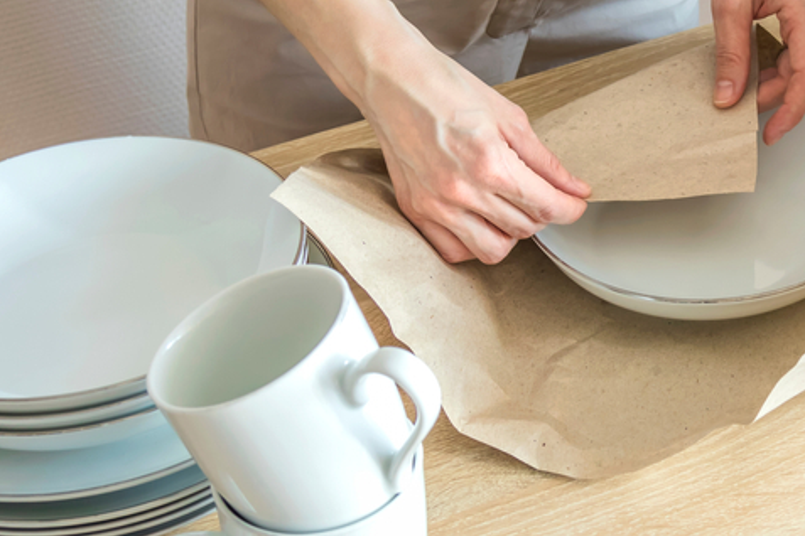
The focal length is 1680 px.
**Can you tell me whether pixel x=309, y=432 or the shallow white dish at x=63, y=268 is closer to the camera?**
Pixel x=309, y=432

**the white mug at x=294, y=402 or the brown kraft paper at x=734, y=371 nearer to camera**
The white mug

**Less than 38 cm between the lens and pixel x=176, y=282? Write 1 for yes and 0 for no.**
0

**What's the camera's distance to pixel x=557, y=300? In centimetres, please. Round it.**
87 cm

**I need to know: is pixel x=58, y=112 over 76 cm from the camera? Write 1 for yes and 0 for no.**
1

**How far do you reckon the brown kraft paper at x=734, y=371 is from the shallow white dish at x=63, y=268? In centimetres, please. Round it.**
34 cm

